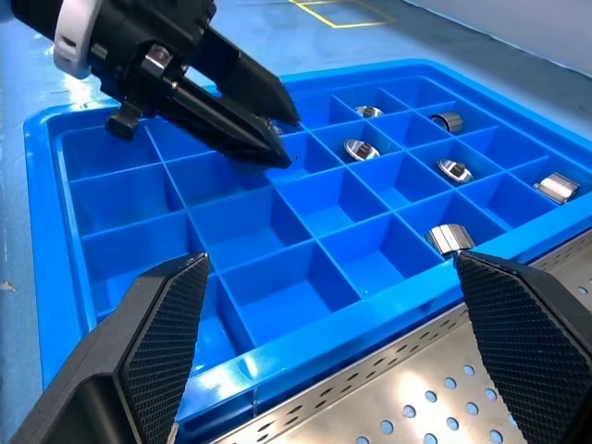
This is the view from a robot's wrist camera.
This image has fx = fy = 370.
**What's the z-distance of point 256,71 from the camera?**
8.6 inches.

**I want the one farther from the camera, point 38,160 or point 343,57.**
Point 343,57.

**How much farther off is point 269,80 than point 397,421?**
1.8 inches.

**Guess how far point 499,120 is from the lens.**
12.4 inches.

